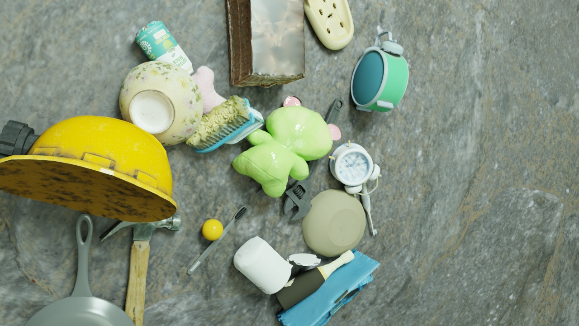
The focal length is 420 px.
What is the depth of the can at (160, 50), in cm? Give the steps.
Edges: (152, 21), (190, 74)
True size across the line of sight ≈ 11.2 cm
Size in the image = √((190 − 152)² + (74 − 21)²) = 65 px
Depth = focal length × true size ÷ size in the image = 420 × 11.2 ÷ 65 = 72.4 cm
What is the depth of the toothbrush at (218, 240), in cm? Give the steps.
Edges: (245, 207), (188, 274)
True size across the line of sight ≈ 17.2 cm
Size in the image = √((245 − 188)² + (274 − 207)²) = 88 px
Depth = focal length × true size ÷ size in the image = 420 × 17.2 ÷ 88 = 82.1 cm
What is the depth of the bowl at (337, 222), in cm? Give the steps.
Edges: (333, 189), (333, 257)
True size across the line of sight ≈ 14.7 cm
Size in the image = 257 − 189 = 68 px
Depth = focal length × true size ÷ size in the image = 420 × 14.7 ÷ 68 = 90.8 cm
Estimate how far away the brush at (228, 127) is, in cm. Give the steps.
Edges: (192, 148), (252, 107)
True size across the line of sight ≈ 13.1 cm
Size in the image = √((252 − 192)² + (148 − 107)²) = 73 px
Depth = focal length × true size ÷ size in the image = 420 × 13.1 ÷ 73 = 75.4 cm
